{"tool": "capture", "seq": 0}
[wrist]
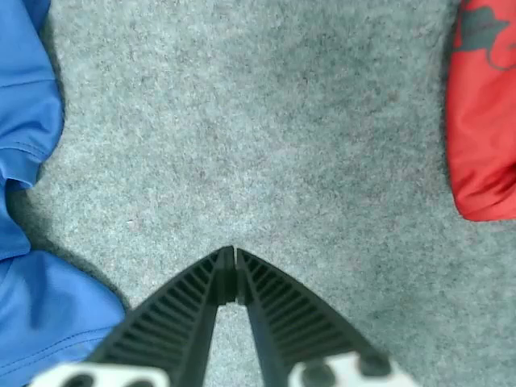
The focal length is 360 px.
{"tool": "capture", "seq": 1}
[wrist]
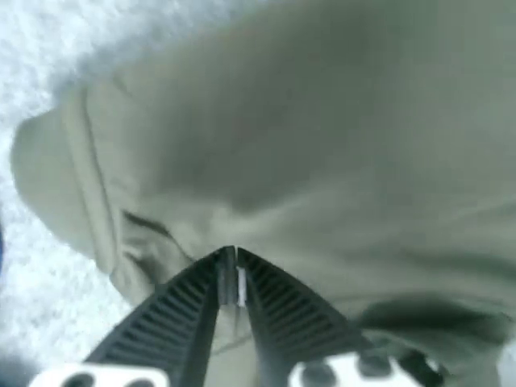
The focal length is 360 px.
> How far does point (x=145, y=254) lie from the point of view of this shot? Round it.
0.14 metres
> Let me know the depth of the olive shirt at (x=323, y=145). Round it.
0.13 metres
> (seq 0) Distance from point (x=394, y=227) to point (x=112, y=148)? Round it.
0.20 metres
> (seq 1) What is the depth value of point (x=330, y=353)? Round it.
0.08 metres
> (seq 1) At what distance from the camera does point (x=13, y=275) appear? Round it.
0.16 metres
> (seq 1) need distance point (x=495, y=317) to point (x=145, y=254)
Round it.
0.14 metres
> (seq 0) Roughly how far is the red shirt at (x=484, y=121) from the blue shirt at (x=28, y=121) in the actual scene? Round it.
0.28 metres
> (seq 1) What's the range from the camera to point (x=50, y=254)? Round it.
0.16 metres
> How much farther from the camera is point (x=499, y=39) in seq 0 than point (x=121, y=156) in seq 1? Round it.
0.06 metres
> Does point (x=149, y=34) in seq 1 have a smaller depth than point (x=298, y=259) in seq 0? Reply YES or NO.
YES
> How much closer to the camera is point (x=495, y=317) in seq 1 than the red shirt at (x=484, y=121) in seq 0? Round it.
0.05 metres
